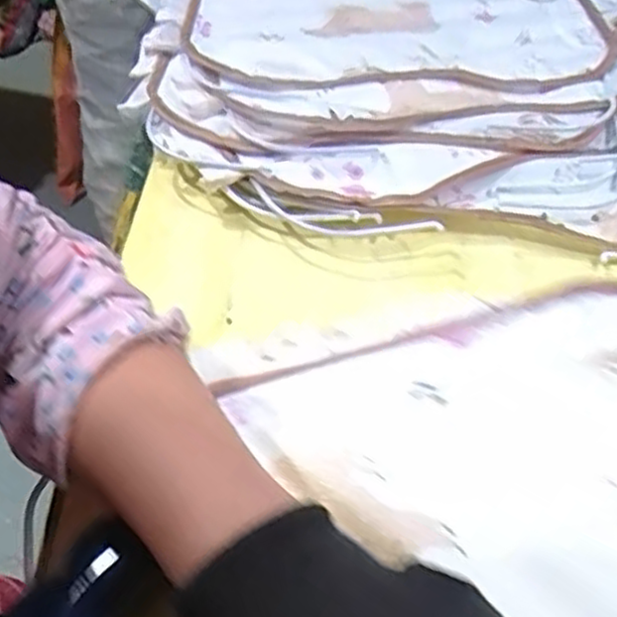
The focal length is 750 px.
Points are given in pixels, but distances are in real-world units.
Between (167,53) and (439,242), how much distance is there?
0.975 feet

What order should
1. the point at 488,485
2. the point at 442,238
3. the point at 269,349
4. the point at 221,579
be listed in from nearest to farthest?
1. the point at 221,579
2. the point at 488,485
3. the point at 269,349
4. the point at 442,238

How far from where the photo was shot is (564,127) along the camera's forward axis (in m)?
0.626

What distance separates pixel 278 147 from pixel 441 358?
22.3 centimetres

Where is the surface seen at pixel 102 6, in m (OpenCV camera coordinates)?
(-0.365, -0.524, 1.372)

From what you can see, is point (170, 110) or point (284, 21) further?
point (284, 21)

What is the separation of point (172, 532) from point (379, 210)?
0.348 meters

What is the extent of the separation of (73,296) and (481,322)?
0.266 meters

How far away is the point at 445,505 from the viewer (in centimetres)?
34.7

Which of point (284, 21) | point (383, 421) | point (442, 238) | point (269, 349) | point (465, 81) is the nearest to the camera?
point (383, 421)

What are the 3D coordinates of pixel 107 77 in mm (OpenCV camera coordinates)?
(-378, -424, 1442)

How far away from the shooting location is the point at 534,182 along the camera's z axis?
0.600 metres

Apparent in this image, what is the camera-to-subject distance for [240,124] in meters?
0.591

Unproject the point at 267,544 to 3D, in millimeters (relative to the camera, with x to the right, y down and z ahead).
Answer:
(-14, 79, 243)

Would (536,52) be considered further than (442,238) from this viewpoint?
Yes

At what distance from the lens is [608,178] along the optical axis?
1.982ft

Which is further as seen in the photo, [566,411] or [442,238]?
[442,238]

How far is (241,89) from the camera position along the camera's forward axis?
62.9cm

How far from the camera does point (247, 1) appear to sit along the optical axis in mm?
776

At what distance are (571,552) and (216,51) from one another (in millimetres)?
528

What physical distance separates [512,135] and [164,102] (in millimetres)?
273

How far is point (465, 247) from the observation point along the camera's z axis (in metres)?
0.558

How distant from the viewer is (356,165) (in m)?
0.579
